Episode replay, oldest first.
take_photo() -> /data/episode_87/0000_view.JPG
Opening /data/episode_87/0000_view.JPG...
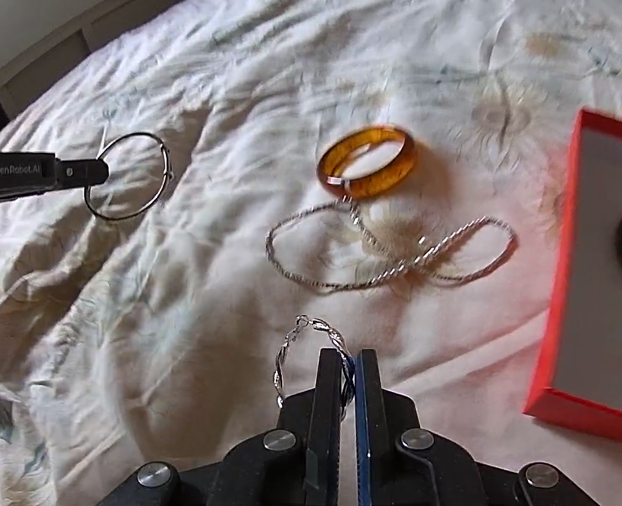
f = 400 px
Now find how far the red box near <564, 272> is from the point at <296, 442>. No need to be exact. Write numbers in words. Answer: Fourteen centimetres
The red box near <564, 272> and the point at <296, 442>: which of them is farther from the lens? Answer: The red box near <564, 272>
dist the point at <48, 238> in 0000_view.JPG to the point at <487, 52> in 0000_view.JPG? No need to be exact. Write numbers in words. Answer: Forty-nine centimetres
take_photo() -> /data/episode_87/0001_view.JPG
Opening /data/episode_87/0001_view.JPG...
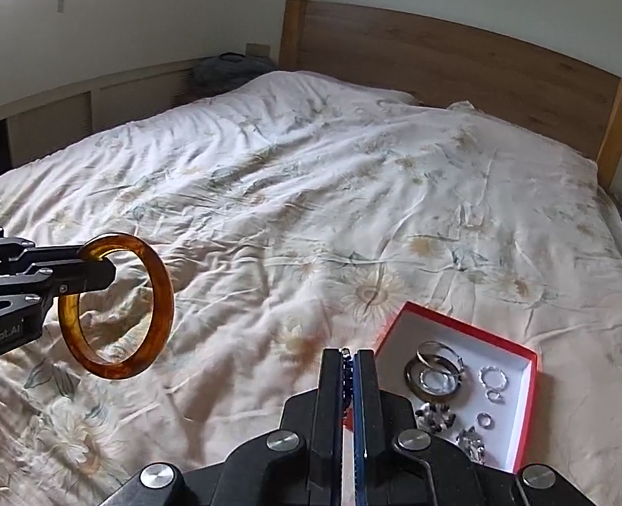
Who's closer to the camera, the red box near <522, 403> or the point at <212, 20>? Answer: The red box near <522, 403>
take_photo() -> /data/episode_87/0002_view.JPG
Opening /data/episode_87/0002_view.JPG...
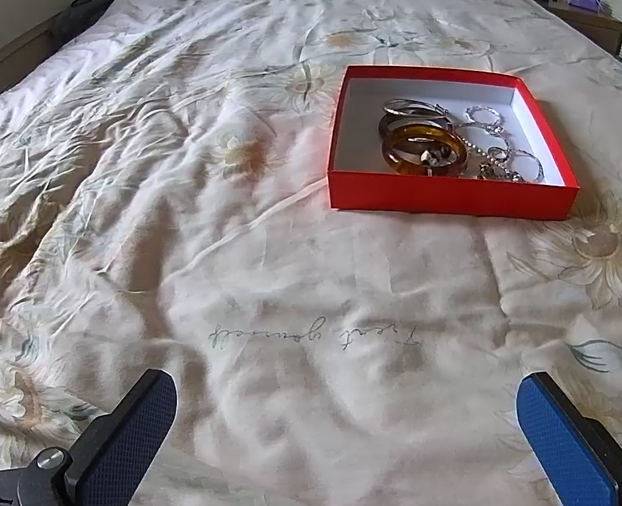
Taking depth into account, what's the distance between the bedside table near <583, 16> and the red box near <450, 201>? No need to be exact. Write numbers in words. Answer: One hundred seventy centimetres
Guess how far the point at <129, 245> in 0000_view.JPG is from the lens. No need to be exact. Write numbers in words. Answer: Thirty centimetres
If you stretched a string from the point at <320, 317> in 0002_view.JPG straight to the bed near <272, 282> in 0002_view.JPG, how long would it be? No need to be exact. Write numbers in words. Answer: Five centimetres
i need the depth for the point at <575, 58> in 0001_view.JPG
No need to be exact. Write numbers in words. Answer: One hundred forty-one centimetres
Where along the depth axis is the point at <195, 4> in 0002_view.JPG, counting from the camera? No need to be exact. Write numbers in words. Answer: One hundred four centimetres
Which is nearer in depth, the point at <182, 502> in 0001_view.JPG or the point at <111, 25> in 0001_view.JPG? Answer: The point at <182, 502> in 0001_view.JPG
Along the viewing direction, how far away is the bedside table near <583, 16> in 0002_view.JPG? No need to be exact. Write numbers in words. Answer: One hundred twenty-one centimetres
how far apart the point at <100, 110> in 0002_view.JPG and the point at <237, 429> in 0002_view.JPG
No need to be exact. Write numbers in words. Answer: Fifty-three centimetres
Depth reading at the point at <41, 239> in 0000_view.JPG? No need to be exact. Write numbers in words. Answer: Thirty centimetres
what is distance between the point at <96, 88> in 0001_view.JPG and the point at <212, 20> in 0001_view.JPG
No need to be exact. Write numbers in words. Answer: Eighty-five centimetres
